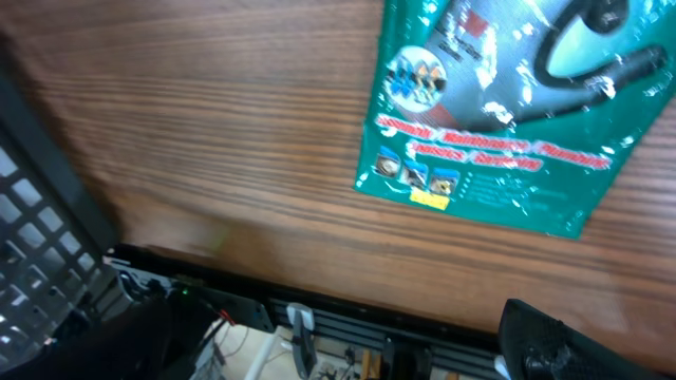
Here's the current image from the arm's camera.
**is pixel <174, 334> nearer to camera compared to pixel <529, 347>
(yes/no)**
no

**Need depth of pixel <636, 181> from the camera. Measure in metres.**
approx. 0.184m

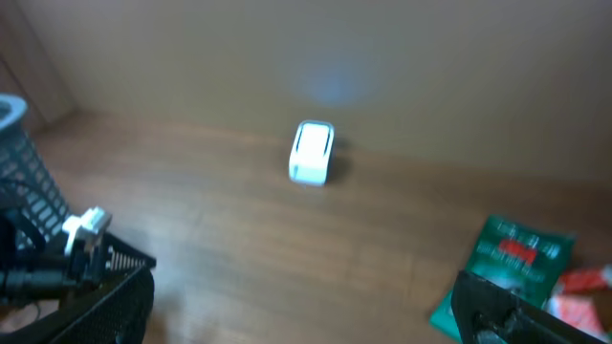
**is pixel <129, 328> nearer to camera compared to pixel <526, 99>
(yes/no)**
yes

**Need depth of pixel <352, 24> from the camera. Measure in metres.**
approx. 0.629m

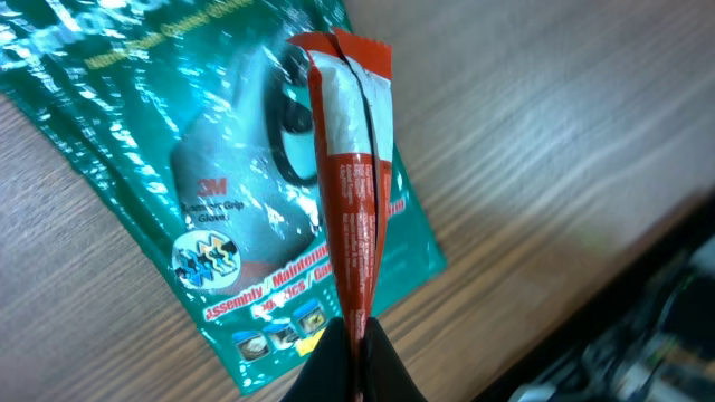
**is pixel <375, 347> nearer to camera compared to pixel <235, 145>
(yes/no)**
yes

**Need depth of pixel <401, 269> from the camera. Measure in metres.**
approx. 0.208m

